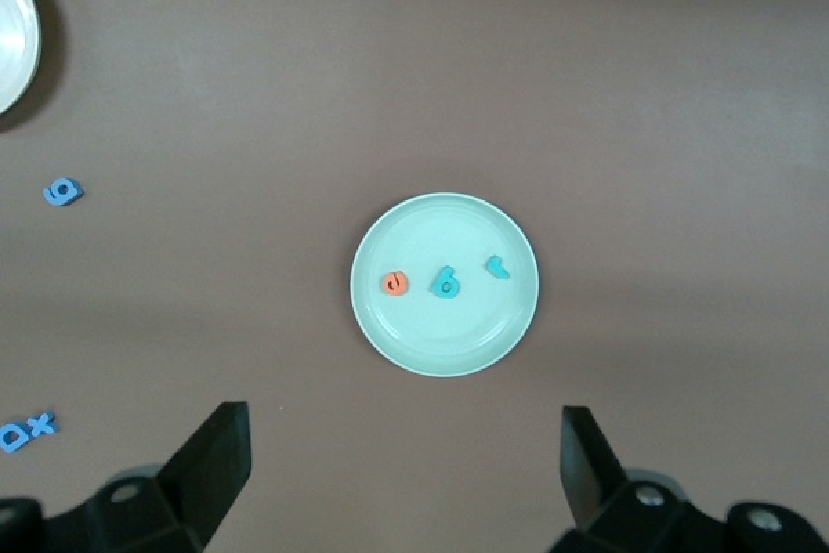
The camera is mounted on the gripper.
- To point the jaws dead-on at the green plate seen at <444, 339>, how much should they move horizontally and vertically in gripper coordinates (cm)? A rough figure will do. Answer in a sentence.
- The alignment correction needed for the green plate seen at <444, 339> in the end effector's frame is 1 centimetre right and 12 centimetres down.
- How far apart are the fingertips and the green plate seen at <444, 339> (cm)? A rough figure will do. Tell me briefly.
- Around 43 centimetres to the green plate seen at <444, 339>.
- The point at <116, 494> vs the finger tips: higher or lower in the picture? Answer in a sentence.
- In the picture, the point at <116, 494> appears lower than the finger tips.
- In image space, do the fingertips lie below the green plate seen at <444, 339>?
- Yes.
